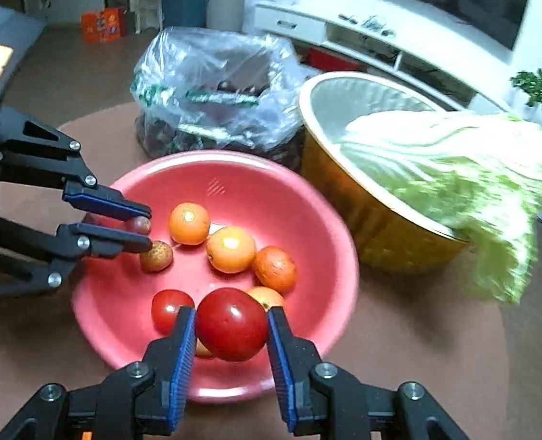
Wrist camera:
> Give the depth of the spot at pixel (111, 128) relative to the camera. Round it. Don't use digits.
Thirty-six centimetres
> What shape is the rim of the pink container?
Round
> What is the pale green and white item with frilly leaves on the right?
A leafy cabbage
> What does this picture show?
Black robotic grippers reach over a pink bowl of small round produce on a brown table, with a plastic bag, a metallic bowl and a leafy vegetable nearby.
